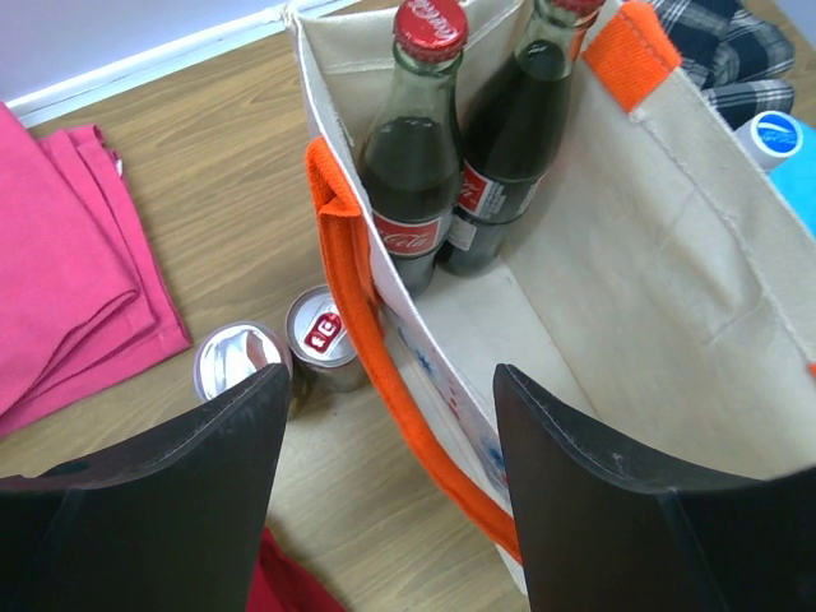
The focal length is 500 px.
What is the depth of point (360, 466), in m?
0.410
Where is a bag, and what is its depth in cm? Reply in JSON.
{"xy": [650, 290], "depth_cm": 30.4}
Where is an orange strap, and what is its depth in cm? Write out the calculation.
Position in the image: (633, 56)
Opposite edges: (607, 25), (661, 83)
Apparent size = sqrt((661 - 607)^2 + (83 - 25)^2) = 79 px
Actual size: about 3.8 cm
Depth = focal length * actual size / apparent size = 500 * 3.8 / 79 = 24.1 cm
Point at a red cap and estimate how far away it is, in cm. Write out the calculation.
Position in the image: (429, 26)
Opposite edges: (394, 31), (467, 31)
Apparent size = 467 - 394 = 73 px
Actual size: about 2.7 cm
Depth = focal length * actual size / apparent size = 500 * 2.7 / 73 = 18.5 cm
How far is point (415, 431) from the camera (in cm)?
29.5
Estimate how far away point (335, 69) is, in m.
0.231
